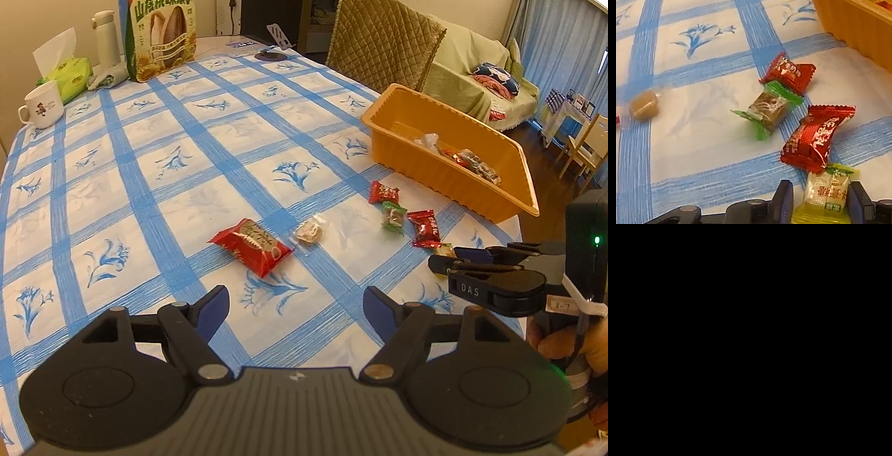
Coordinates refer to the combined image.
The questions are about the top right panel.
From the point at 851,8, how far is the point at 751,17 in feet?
0.417

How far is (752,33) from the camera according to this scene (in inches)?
11.28

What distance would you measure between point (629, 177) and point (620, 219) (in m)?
0.031

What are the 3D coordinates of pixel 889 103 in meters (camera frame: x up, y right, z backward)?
(0.007, 0.096, -0.203)

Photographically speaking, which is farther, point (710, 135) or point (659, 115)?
point (659, 115)

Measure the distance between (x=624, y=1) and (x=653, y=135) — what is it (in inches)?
11.28

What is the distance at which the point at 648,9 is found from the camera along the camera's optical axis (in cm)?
36.8

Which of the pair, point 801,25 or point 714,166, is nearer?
point 714,166

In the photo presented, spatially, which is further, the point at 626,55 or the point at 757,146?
the point at 626,55

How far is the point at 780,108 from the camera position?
200 mm

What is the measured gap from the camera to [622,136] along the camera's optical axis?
0.223 meters

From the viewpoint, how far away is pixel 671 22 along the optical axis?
32.9 cm

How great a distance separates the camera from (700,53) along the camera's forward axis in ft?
0.906

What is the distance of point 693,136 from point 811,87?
93 millimetres

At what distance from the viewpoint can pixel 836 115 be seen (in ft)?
0.607

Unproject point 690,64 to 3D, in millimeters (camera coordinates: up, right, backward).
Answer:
(42, -58, -268)

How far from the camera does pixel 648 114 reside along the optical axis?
0.228m
